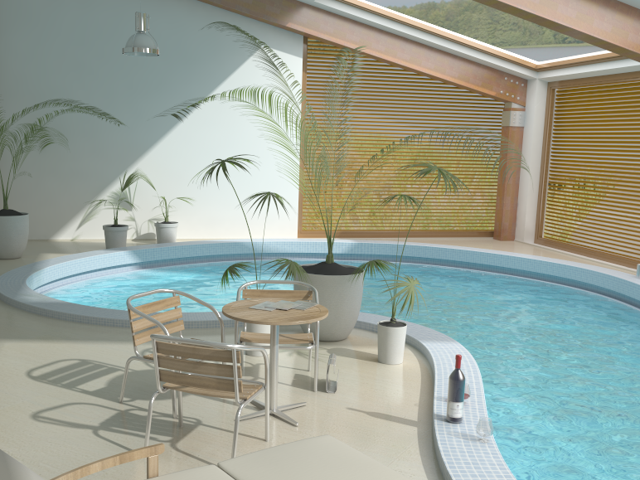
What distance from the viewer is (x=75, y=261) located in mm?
10218

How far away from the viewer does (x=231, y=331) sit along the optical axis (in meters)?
7.00

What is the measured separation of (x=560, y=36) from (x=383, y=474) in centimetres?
1754

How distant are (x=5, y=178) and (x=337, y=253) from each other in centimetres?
580

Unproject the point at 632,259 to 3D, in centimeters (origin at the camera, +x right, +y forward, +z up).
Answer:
(486, 1168, -32)

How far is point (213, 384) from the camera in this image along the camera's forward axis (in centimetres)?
408

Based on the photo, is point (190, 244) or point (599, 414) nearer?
point (599, 414)

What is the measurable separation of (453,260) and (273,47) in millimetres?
4886

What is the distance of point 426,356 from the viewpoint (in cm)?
635

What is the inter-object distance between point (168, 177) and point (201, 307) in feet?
14.8

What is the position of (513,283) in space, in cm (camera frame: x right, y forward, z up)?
(298, 1147, -67)

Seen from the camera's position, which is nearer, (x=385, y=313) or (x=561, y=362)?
(x=561, y=362)

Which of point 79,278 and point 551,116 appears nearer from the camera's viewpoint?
point 79,278

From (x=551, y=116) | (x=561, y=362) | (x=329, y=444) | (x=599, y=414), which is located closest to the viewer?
(x=329, y=444)

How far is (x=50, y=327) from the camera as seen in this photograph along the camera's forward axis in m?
6.89

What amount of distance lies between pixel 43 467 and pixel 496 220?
470 inches

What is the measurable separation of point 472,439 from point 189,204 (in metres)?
9.44

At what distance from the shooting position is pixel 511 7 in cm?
855

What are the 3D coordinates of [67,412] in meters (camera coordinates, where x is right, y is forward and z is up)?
(-1.67, 4.77, -1.14)

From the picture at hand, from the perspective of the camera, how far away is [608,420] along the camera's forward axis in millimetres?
5756

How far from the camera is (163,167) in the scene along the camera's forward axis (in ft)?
42.2

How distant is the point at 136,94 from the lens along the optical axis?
1260 cm

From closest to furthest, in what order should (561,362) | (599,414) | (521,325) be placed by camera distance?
(599,414) < (561,362) < (521,325)
